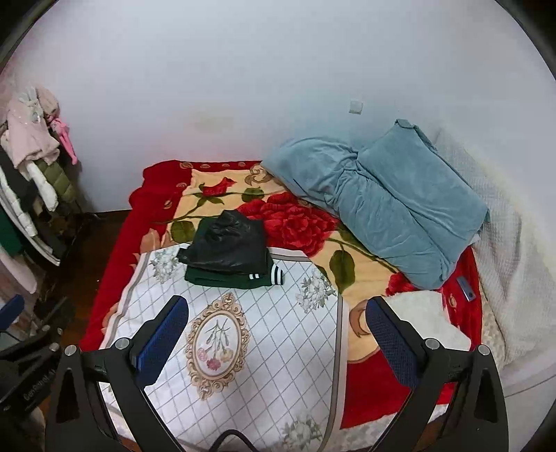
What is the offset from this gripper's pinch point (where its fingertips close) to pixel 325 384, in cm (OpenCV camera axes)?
(14.0, 42.0, 37.0)

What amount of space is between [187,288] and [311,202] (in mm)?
651

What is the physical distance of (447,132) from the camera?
3.122ft

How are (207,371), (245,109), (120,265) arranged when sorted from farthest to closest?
(245,109)
(120,265)
(207,371)

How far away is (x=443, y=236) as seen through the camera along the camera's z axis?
26.99 inches

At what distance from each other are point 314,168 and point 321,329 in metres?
0.64

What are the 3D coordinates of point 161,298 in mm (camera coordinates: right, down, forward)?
(-415, 242, 652)

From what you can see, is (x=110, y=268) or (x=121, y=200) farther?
(x=121, y=200)

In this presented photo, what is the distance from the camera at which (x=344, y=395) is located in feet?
1.54

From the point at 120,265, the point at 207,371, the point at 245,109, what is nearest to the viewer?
the point at 207,371

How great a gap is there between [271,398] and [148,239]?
77.9 cm

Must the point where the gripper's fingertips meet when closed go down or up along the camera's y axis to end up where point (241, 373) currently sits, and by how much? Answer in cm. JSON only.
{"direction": "down", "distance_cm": 38.3}

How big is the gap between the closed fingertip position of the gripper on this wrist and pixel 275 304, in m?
0.59

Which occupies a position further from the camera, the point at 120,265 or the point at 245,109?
the point at 245,109

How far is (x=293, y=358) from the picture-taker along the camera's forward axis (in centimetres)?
55.6

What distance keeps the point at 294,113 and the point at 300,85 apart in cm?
17.0

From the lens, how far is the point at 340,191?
850 millimetres

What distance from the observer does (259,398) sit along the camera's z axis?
46.4 centimetres

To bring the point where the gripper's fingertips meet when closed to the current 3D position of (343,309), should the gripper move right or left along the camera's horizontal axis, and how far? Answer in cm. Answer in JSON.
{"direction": "right", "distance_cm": 22.5}

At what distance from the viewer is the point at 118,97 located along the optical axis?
0.76 metres

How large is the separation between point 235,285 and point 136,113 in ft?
3.61

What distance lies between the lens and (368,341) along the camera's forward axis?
0.59 metres

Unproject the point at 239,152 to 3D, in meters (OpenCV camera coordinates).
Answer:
(-0.224, -0.463, 1.182)

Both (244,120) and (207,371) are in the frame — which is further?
(244,120)

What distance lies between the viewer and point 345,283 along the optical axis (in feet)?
2.46

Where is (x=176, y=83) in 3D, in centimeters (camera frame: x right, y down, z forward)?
(-52.2, -76.0, 80.4)

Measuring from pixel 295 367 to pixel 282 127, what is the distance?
1124 millimetres
